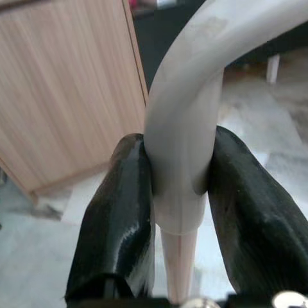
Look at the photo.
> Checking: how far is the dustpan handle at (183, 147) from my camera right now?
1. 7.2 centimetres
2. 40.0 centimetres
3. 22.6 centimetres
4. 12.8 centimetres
1
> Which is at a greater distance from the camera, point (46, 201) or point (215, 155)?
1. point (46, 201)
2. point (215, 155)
1
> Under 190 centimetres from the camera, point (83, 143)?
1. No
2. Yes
2
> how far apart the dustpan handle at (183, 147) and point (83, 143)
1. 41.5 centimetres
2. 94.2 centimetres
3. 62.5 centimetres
2
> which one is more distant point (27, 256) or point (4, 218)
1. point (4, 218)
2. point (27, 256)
1
